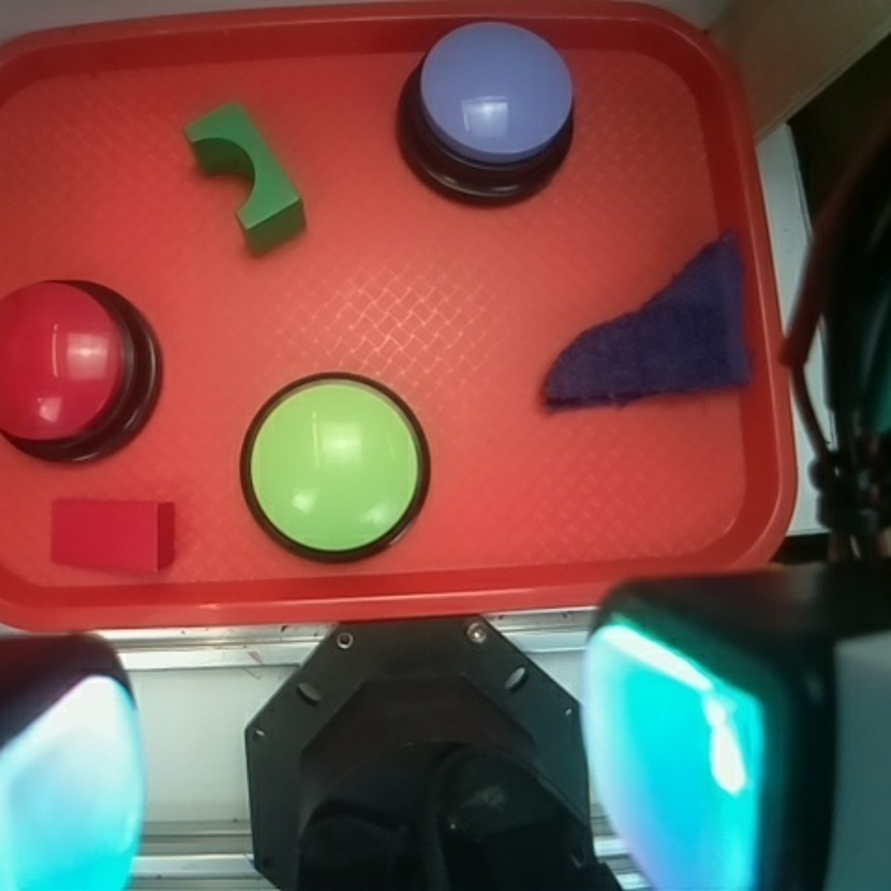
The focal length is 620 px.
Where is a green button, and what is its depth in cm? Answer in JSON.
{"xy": [335, 463], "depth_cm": 26.3}
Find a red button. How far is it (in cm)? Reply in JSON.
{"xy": [58, 364], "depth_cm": 26.4}
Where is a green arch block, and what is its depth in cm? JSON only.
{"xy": [251, 175], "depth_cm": 29.5}
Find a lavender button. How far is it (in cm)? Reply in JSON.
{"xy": [492, 104], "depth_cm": 27.2}
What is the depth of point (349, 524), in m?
0.265
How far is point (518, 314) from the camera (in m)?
0.302
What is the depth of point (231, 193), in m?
0.306
